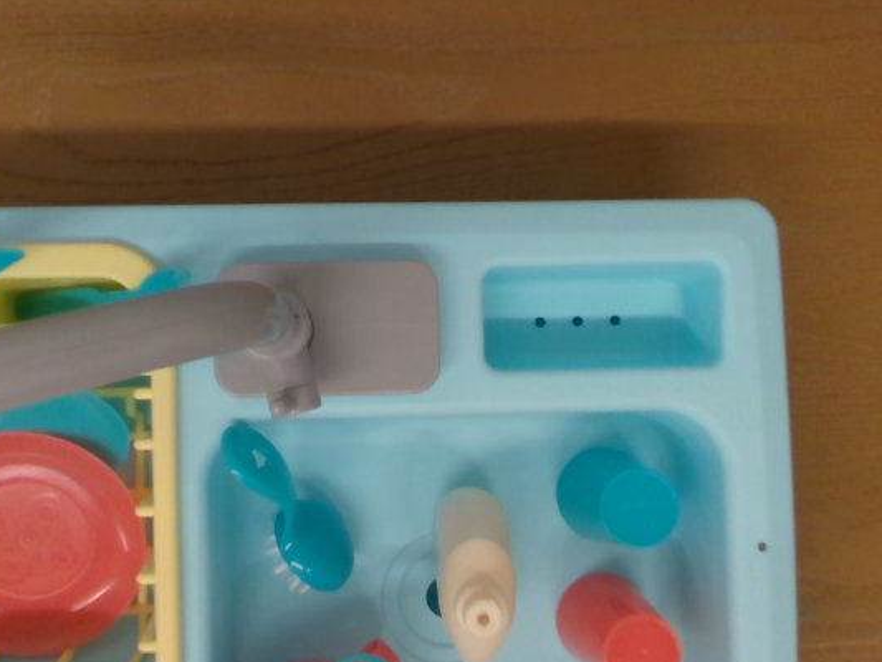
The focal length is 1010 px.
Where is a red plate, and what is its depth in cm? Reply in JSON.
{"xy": [20, 542], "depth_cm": 42.4}
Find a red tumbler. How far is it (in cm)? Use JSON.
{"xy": [621, 629], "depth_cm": 39.3}
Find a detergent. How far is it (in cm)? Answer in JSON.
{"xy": [474, 571], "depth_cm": 36.3}
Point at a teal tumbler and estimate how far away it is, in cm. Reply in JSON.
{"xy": [619, 498], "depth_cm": 39.4}
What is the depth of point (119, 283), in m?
0.382
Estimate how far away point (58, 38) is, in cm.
48.3
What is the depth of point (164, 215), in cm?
38.2
